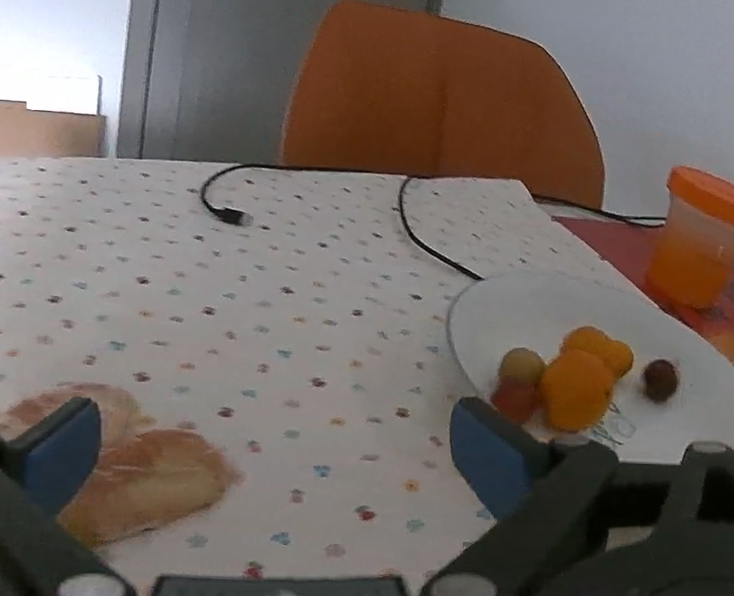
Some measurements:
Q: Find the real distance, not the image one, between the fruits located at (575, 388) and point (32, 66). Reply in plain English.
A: The distance separating the fruits located at (575, 388) and point (32, 66) is roughly 64.0 inches.
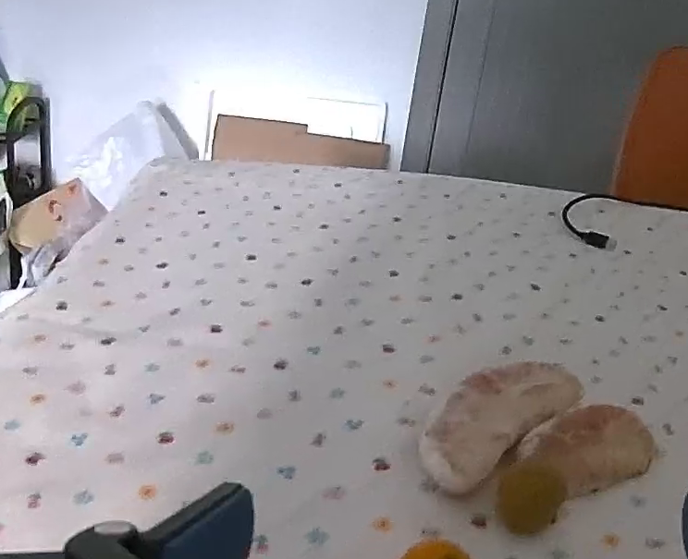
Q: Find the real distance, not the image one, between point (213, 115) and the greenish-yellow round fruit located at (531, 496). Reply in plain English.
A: The distance separating point (213, 115) and the greenish-yellow round fruit located at (531, 496) is roughly 65.7 inches.
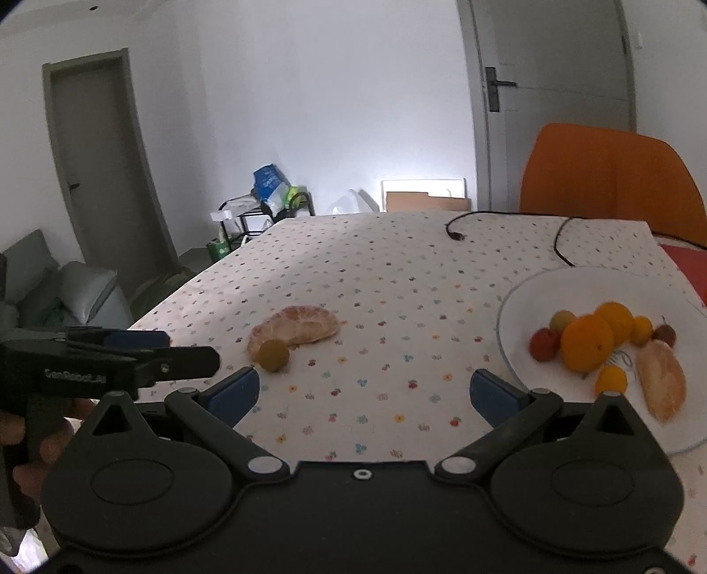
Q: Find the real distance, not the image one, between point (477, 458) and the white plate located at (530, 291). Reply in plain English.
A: The distance separating point (477, 458) and the white plate located at (530, 291) is roughly 9.1 inches.
